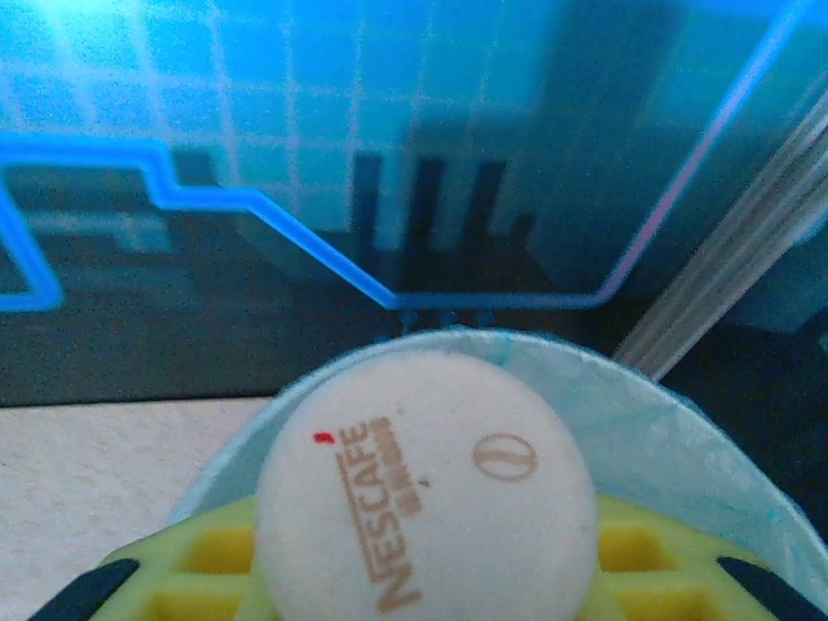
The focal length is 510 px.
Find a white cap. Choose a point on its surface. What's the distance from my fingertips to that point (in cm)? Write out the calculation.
Where the fingertips would meet: pixel (423, 503), depth ~ 9.3 cm
White cap: pixel (427, 494), depth ~ 5.4 cm
Ahead = object depth - fingertip depth = 5.4 - 9.3 = -3.9 cm
Right of the fingertips ~ 0.0 cm
Down from the fingertips ~ -1.5 cm
Straight-line distance = sqrt(ahead**2 + right**2 + down**2) = sqrt((-3.9)**2 + 0.0**2 + (-1.5)**2) = 4.2 cm
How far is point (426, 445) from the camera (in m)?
0.058
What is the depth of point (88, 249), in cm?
35.7
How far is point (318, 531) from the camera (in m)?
0.052
